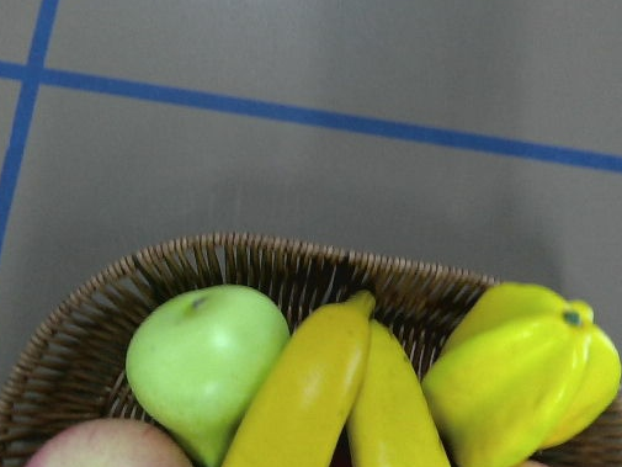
Query: Does the starfruit appear to the left or to the right of the wicker basket at pixel (68, 380) in the frame?
Result: right
Query: Is the starfruit narrow enough to go between the gripper's fingers at their full opening of 5 cm? (Y/N)
Result: N
Query: Relative to the apple at pixel (205, 351), where is the banana at pixel (292, 425) along the camera's left/right, up/down and forward/back axes? (Unit: centimetres) Count left and up and forward as positive.
Result: [-3.6, -1.8, -3.1]
